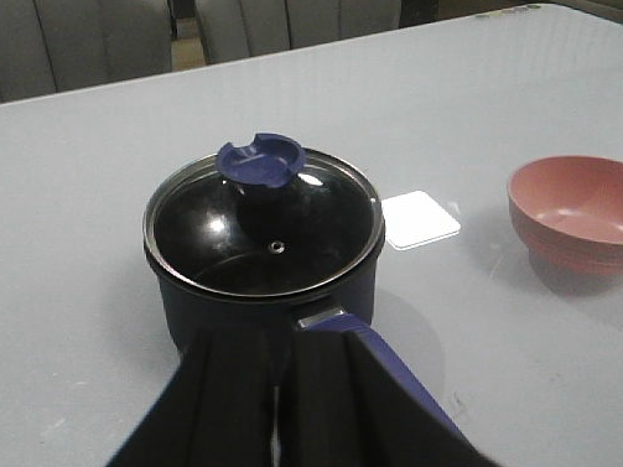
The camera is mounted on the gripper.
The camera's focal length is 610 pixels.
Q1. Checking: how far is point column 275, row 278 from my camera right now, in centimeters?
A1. 37.8 centimeters

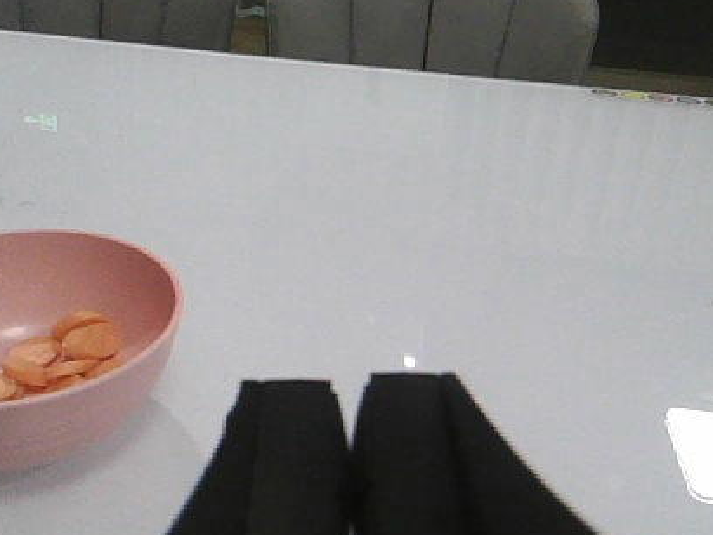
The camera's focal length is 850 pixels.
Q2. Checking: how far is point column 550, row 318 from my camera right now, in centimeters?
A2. 50.1 centimeters

